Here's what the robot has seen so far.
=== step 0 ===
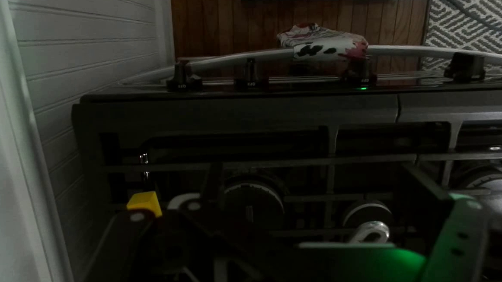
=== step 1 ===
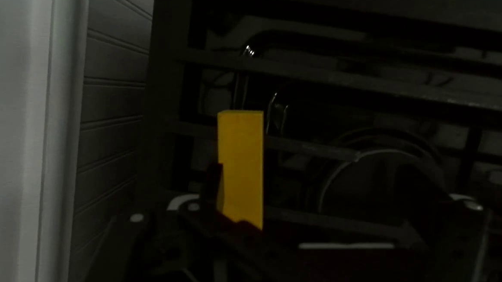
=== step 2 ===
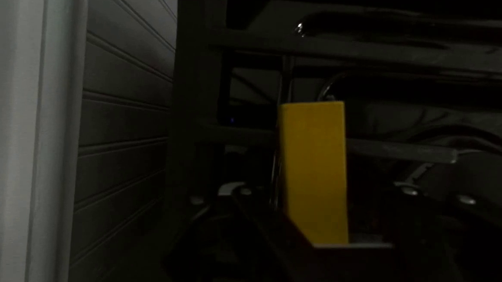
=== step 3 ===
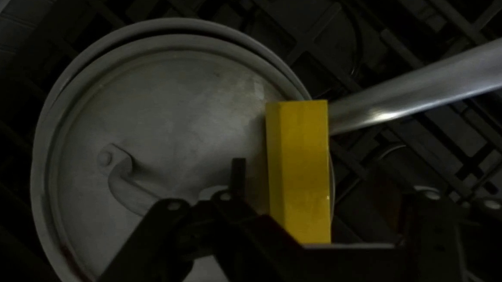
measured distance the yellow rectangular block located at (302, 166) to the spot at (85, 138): 13.7 centimeters
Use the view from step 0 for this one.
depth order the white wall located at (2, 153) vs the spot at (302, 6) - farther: The spot at (302, 6)
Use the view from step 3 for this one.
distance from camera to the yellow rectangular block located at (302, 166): 16.2 centimeters
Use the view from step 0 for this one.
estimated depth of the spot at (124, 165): 37.8 centimeters
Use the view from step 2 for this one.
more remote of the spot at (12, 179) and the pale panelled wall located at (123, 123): The pale panelled wall located at (123, 123)
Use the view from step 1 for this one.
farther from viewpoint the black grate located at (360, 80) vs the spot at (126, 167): The spot at (126, 167)
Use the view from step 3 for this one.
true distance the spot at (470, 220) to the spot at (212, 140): 13.1 centimeters
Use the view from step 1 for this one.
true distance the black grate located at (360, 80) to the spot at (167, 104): 13.2 centimeters
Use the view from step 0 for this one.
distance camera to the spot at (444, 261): 8.0 centimeters
